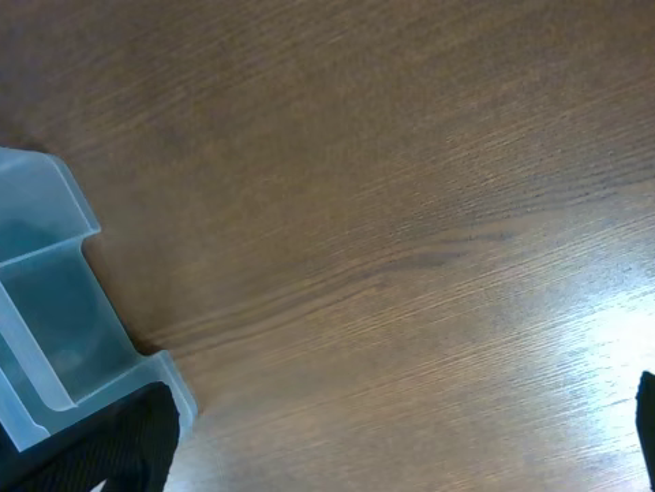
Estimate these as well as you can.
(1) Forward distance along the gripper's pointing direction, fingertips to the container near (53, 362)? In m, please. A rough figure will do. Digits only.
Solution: 0.13
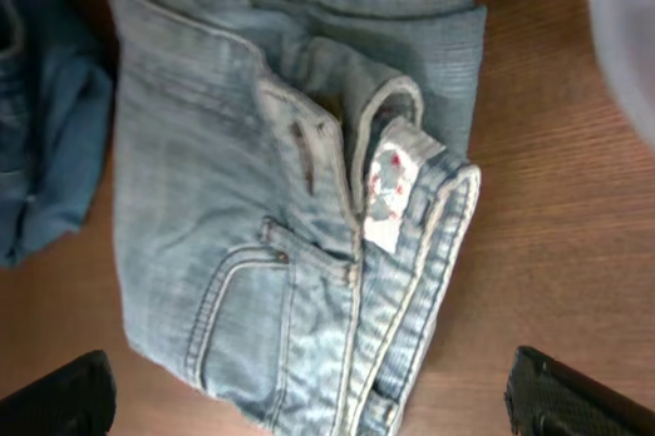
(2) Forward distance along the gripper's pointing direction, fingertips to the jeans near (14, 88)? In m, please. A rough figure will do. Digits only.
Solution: 0.15
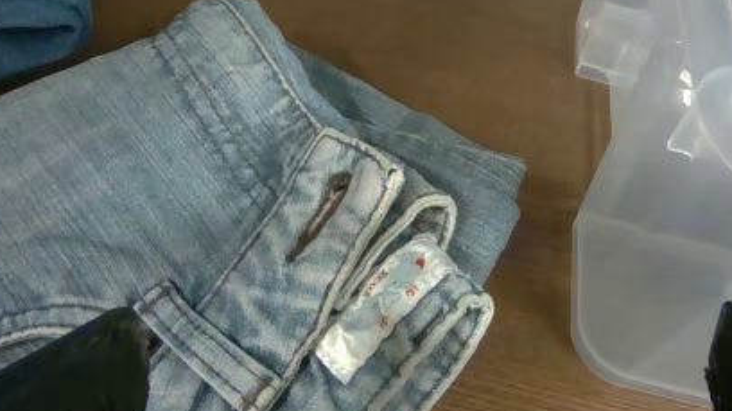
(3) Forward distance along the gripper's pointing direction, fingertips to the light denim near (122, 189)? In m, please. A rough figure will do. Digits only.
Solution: 0.09
